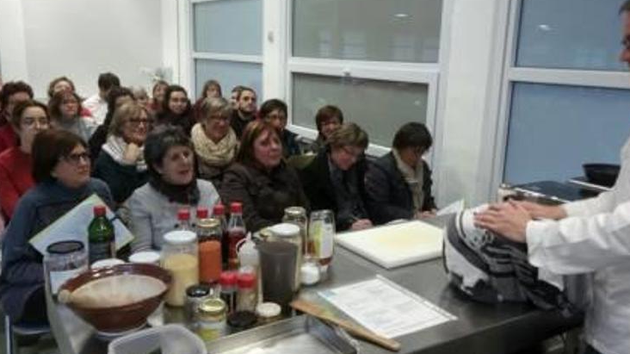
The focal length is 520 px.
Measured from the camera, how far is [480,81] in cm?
273

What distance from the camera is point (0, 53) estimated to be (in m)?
5.81

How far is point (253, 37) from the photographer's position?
4.98m

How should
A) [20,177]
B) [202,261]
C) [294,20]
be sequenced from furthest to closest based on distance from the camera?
1. [294,20]
2. [20,177]
3. [202,261]

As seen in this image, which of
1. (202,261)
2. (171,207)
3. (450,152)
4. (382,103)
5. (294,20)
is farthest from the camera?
(294,20)

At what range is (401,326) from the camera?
1.19 m

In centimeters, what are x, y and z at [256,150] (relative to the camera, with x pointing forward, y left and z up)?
(233, 26, 12)

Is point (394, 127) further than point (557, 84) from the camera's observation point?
Yes

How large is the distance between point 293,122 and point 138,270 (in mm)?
3348

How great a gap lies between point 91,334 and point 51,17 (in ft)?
19.6

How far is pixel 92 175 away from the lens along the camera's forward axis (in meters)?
2.83

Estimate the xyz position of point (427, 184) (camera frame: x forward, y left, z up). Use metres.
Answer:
(2.94, -0.64, -0.04)

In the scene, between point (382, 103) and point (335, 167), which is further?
point (382, 103)

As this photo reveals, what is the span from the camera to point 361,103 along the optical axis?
371 cm

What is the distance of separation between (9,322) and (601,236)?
1958mm

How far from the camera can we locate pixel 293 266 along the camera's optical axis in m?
1.27

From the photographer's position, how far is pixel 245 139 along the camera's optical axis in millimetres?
2356

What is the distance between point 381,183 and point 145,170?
129 centimetres

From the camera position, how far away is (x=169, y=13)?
6.41m

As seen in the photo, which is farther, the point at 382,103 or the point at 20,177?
the point at 382,103

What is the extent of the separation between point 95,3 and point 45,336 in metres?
4.97

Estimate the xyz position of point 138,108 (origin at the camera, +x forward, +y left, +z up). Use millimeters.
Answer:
(3162, 1057, 409)

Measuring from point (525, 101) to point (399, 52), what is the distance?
38.5 inches
